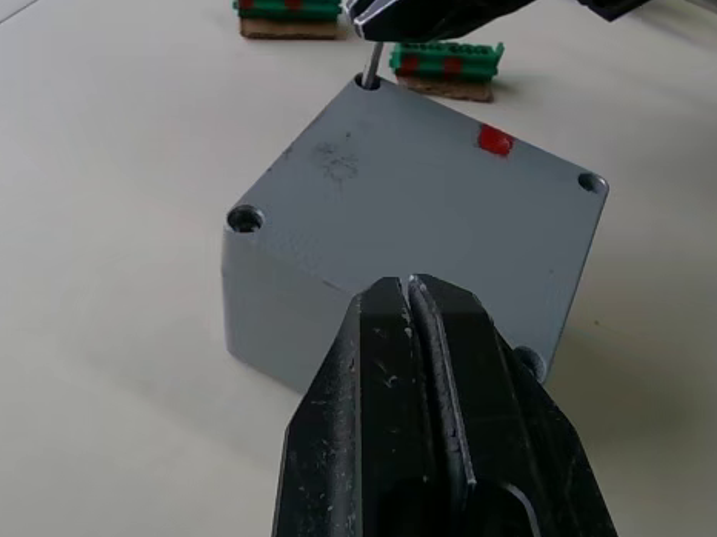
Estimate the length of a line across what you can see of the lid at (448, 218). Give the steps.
True span ≈ 7.5 cm
Opposite edges: (279, 159), (582, 266)
Span in pixels = √((582 - 279)² + (266 - 159)²) = 321 px
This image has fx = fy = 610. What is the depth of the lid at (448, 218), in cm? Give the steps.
Distance = focal length × true span / span in pixels = 610 × 7.5 / 321 = 14.3 cm
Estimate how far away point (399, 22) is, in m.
0.147
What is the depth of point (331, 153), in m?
0.148
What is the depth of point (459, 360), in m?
0.068
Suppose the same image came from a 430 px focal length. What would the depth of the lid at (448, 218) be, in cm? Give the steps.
Distance = focal length × true span / span in pixels = 430 × 7.5 / 321 = 10.0 cm
